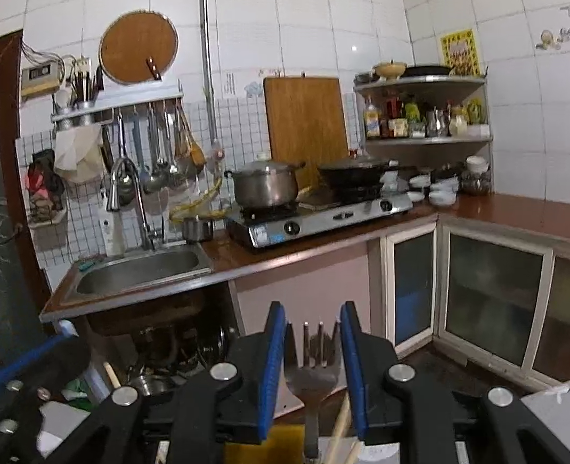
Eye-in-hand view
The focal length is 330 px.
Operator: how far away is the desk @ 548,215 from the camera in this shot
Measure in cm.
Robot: approximately 102.1 cm
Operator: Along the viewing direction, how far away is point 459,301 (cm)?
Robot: approximately 131.5 cm
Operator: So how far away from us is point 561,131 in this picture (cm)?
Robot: approximately 108.9 cm
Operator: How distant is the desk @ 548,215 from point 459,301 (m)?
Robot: approximately 0.559 m
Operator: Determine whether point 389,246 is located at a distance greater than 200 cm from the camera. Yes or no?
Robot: no
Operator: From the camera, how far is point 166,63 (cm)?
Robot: approximately 127.4 cm
